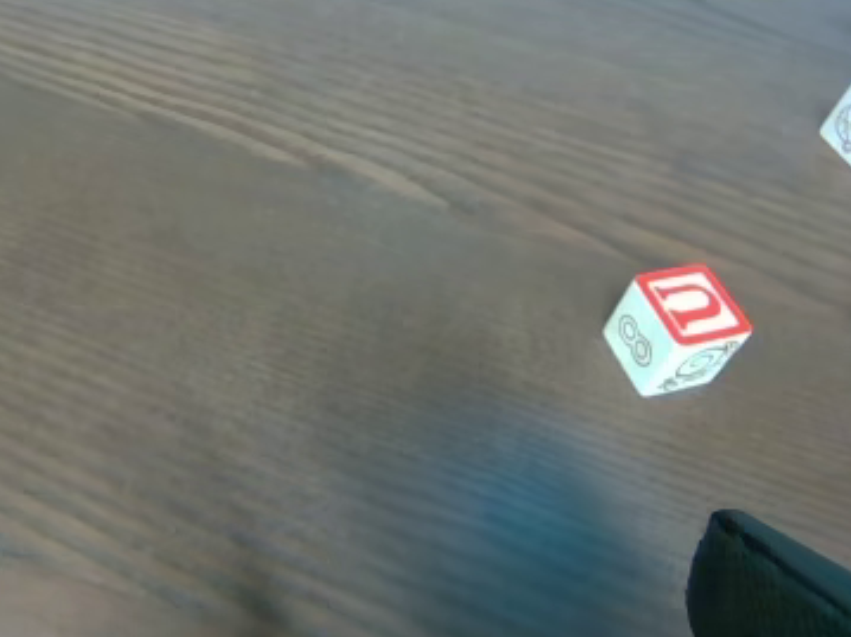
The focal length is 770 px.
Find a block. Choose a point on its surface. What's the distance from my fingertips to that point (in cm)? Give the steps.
Where the fingertips would meet: pixel (325, 550), depth ≈ 9.5 cm
Block: pixel (676, 325), depth ≈ 24.9 cm
Ahead = object depth − fingertip depth = 24.9 − 9.5 = 15.4 cm
Right of the fingertips ≈ 11.2 cm
Down from the fingertips ≈ -1.8 cm
Distance = √(ahead² + right² + down²) = √(15.4² + 11.2² + (-1.8)²) = 19.1 cm
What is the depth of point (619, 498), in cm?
23.7
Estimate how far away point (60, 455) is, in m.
0.229
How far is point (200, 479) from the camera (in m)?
0.228
